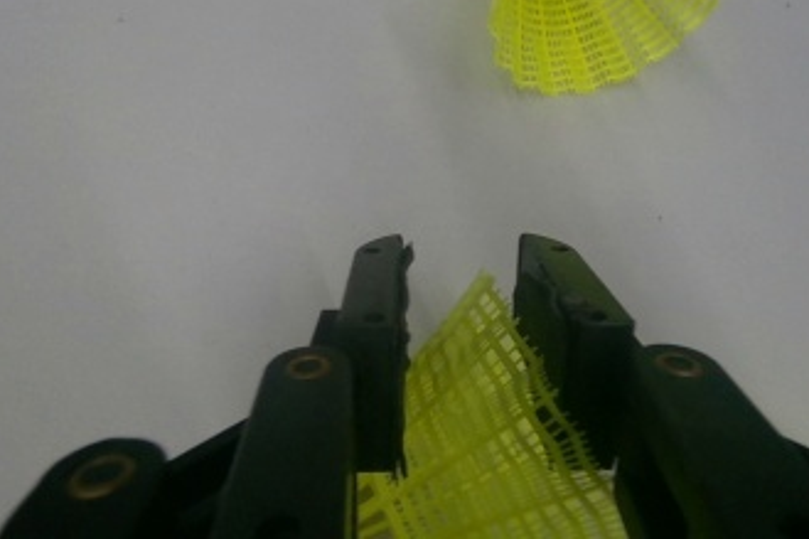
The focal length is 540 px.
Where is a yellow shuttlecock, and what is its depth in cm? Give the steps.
Position in the image: (596, 11)
Endpoints: (490, 20), (702, 20)
Span in pixels = 702 − 490 = 212 px
Real span ≈ 5.9 cm
Distance = focal length × real span / span in pixels = 540 × 5.9 / 212 = 15.0 cm
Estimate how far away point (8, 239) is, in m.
0.127
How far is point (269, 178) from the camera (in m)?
0.139
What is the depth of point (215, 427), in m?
0.122
